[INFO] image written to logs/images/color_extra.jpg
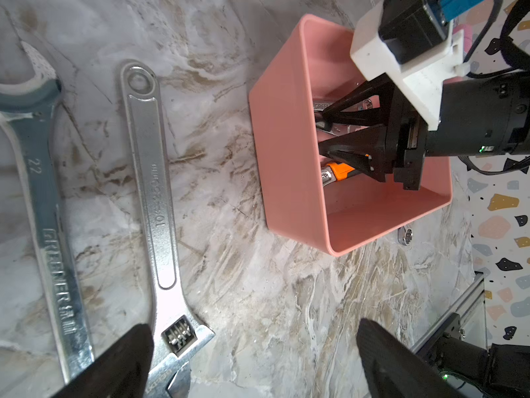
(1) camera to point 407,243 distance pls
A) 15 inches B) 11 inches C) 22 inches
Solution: A
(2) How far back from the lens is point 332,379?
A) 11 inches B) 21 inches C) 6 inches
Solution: A
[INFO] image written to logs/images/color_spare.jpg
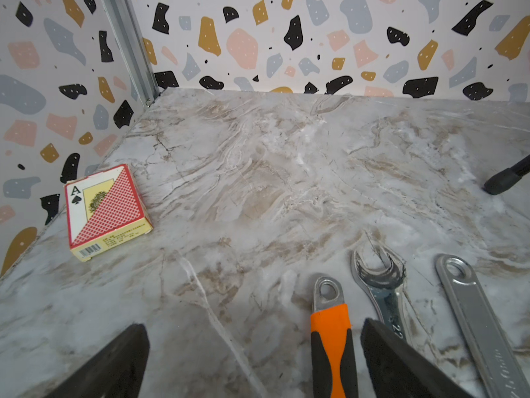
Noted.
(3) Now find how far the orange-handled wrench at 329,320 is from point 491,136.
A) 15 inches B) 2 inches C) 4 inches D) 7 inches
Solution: A
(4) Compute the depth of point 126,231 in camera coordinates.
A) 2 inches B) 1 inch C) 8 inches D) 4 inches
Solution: C
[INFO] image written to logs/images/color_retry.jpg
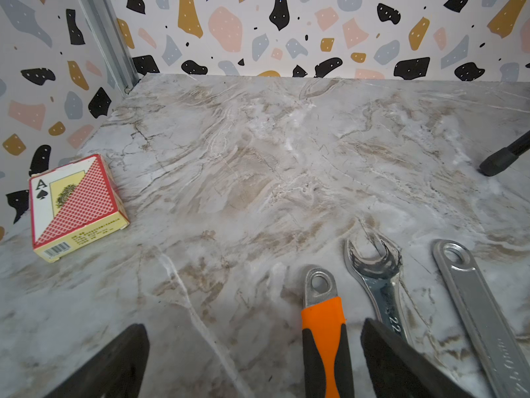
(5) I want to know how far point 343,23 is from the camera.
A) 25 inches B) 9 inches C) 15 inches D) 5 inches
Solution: C
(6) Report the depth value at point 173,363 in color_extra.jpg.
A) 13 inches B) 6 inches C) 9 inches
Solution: B
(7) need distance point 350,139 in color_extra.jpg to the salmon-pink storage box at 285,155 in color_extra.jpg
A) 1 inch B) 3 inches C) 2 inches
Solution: B
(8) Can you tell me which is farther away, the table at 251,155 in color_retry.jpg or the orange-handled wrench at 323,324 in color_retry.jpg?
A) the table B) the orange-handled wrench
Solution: A
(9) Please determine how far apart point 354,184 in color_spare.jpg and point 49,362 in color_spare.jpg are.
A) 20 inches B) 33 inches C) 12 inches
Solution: C
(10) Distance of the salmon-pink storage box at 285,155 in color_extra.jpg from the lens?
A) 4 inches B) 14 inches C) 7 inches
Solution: C
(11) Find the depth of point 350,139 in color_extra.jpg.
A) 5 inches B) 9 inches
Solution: B
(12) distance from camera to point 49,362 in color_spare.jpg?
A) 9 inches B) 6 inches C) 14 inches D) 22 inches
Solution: B
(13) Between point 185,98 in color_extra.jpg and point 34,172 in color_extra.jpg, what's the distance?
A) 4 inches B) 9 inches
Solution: A
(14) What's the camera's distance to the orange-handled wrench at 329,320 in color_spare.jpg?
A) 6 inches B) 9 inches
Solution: A
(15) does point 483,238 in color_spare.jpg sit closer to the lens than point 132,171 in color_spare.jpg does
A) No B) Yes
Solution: B
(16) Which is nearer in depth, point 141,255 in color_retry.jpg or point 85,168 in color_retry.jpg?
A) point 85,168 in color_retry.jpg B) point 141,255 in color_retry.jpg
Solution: B
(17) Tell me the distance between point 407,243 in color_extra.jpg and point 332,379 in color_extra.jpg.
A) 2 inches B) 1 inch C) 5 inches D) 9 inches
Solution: D
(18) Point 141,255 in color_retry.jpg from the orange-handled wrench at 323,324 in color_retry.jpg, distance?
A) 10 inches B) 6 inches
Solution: B
